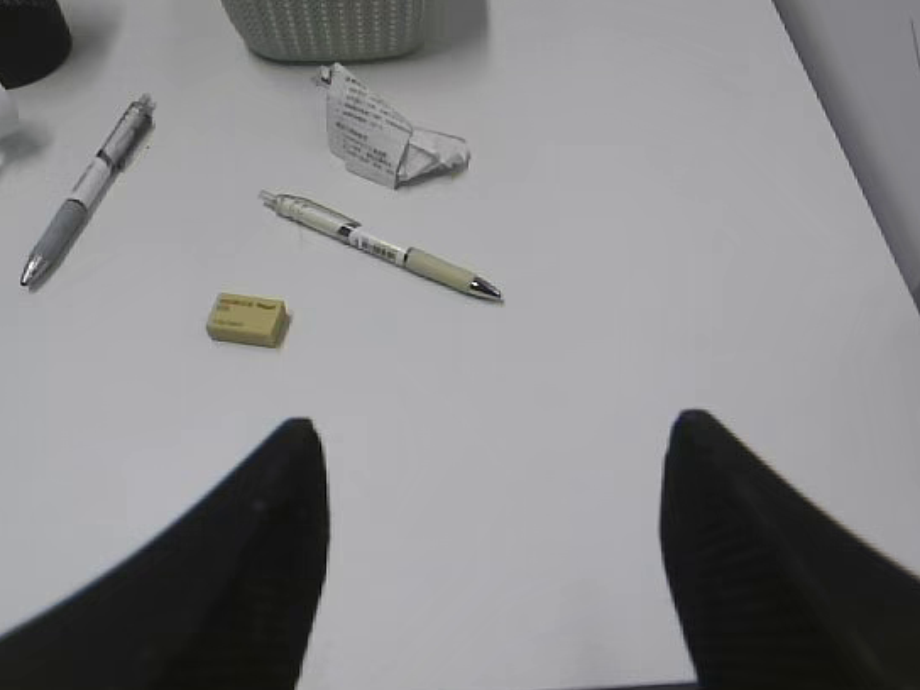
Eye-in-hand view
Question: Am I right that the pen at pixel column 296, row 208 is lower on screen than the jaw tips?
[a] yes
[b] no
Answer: b

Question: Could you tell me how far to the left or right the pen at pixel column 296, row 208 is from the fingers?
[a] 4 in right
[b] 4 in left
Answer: b

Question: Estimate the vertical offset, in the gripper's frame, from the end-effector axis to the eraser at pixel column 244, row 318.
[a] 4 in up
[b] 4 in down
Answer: b

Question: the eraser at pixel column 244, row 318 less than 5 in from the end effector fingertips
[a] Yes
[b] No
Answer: b

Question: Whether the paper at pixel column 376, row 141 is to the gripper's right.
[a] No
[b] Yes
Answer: a

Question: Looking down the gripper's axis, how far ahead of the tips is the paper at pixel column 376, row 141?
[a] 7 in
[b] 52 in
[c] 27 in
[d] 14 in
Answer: d

